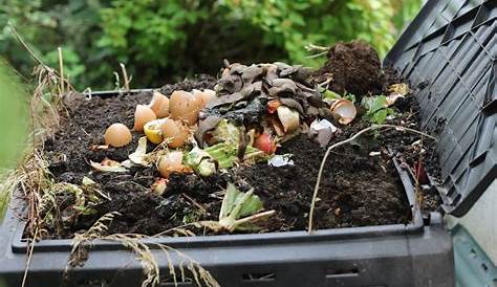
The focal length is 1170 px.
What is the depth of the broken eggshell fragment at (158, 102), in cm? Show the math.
Endpoints: (158, 91), (158, 118)
True size: about 4.5 cm
Apparent size = 118 - 91 = 27 px
Distance = focal length * true size / apparent size = 1170 * 4.5 / 27 = 195.0 cm
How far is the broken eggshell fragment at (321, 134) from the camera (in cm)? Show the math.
Endpoints: (311, 122), (331, 139)
True size: about 4.1 cm
Apparent size = sqrt((331 - 311)^2 + (139 - 122)^2) = 26 px
Distance = focal length * true size / apparent size = 1170 * 4.1 / 26 = 184.5 cm
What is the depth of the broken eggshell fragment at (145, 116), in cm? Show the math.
Endpoints: (142, 104), (142, 131)
True size: about 4.4 cm
Apparent size = 131 - 104 = 27 px
Distance = focal length * true size / apparent size = 1170 * 4.4 / 27 = 190.7 cm
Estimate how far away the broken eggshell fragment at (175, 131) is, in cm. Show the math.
Endpoints: (171, 118), (172, 148)
True size: about 4.6 cm
Apparent size = sqrt((172 - 171)^2 + (148 - 118)^2) = 30 px
Distance = focal length * true size / apparent size = 1170 * 4.6 / 30 = 179.4 cm
